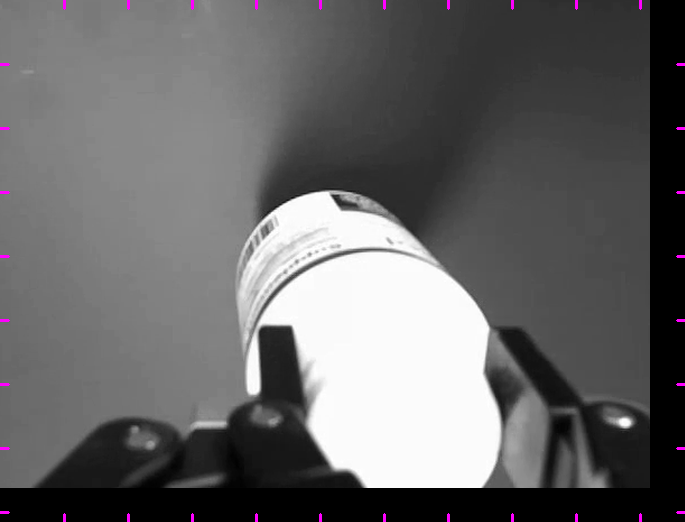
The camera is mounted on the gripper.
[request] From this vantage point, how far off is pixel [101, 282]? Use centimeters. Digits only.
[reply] 28.9
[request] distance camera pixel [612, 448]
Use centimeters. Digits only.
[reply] 11.9
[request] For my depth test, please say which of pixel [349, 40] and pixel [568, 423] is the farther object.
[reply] pixel [349, 40]
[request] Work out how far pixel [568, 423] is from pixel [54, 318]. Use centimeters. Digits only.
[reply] 21.2
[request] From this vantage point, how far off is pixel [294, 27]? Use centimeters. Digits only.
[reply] 26.2
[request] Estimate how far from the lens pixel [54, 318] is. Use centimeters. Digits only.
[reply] 29.4
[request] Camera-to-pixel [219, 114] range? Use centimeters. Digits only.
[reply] 27.1
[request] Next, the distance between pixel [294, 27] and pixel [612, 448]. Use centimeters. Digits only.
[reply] 18.0
